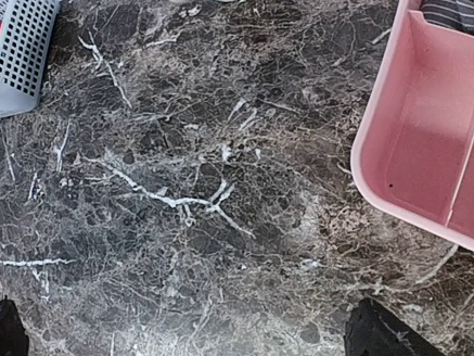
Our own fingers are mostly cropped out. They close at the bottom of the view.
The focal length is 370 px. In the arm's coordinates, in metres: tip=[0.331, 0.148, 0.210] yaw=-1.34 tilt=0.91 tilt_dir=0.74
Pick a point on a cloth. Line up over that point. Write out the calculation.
Cloth: pixel (462, 2)
Going straight down, the gripper lands at: (328, 293)
Offset right in the image ≈ 0.128 m
Offset up in the image ≈ 0.159 m
Image right, in the arm's axes = (cos(yaw), sin(yaw)) = (cos(-1.34), sin(-1.34)) = (0.229, -0.973)
Image up, in the arm's axes = (-sin(yaw), cos(yaw)) = (0.973, 0.229)
Move = offset right × image right + offset up × image up = 0.128 × (0.229, -0.973) + 0.159 × (0.973, 0.229) = (0.184, -0.088) m
New position = tip + move = (0.331, 0.148) + (0.184, -0.088) = (0.515, 0.060) m
Length of the move = √(0.184² + (-0.088)²) = 0.204 m
Lined up already (within 0.02 m)? 0.204 ≥ 0.02, so no
